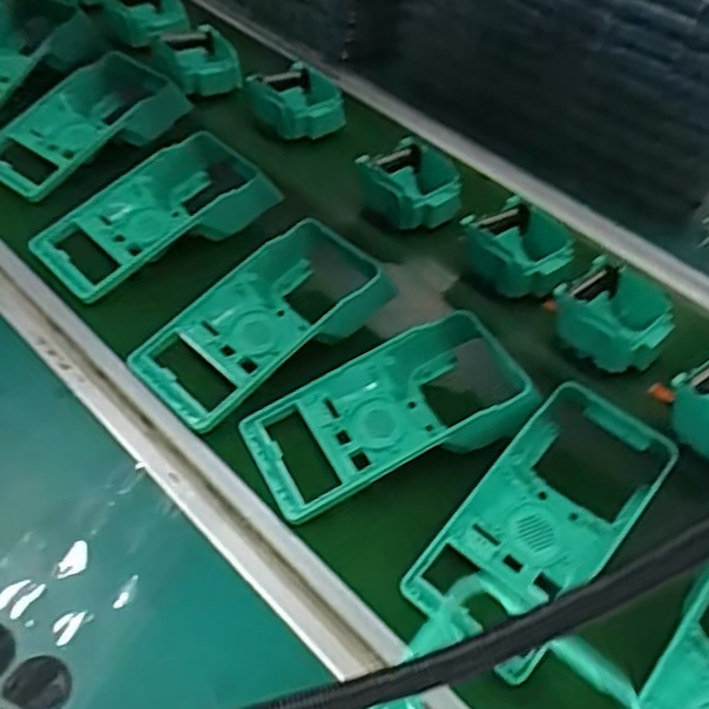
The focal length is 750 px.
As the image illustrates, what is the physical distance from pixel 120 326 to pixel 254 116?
10.79 inches

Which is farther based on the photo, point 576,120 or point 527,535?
point 576,120

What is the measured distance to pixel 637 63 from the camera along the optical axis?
2.198 ft

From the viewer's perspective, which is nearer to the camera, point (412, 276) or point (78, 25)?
point (412, 276)

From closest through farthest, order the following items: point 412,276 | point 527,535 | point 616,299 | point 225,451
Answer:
point 527,535
point 225,451
point 616,299
point 412,276

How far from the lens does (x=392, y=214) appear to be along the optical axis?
0.646 meters

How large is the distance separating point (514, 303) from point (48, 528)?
1.252ft

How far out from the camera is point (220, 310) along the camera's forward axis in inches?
21.19

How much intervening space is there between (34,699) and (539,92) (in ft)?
2.206

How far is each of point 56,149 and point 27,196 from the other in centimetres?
5.7

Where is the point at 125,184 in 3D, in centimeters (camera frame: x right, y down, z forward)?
(-18.4, -13.6, 60.3)

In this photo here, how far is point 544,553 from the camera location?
16.94 inches

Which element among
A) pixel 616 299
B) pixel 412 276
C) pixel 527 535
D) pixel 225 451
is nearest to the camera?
pixel 527 535

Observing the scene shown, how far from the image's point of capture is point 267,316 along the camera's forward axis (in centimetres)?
54.4

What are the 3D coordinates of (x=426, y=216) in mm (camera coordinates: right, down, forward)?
(62, -118, 647)

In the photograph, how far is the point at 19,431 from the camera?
1.578ft

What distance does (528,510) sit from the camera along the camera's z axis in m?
0.446

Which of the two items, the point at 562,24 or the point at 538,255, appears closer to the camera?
the point at 538,255

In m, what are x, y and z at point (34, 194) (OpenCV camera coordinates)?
(-0.269, -0.135, 0.634)

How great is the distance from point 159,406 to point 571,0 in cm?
51.4

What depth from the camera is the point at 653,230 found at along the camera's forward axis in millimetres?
755

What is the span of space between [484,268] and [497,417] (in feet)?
0.604

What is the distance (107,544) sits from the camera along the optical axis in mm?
423
